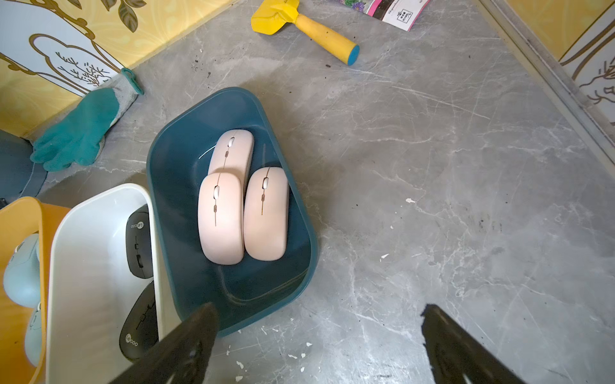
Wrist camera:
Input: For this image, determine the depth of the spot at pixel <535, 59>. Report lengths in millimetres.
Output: 256 millimetres
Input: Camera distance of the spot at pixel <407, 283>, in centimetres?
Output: 23.9 centimetres
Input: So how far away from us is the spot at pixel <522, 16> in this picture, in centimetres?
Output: 30.0 centimetres
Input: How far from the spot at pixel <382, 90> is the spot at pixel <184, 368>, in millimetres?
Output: 317 millimetres
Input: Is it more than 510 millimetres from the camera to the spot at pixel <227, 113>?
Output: nope
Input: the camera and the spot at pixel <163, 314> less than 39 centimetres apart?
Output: yep
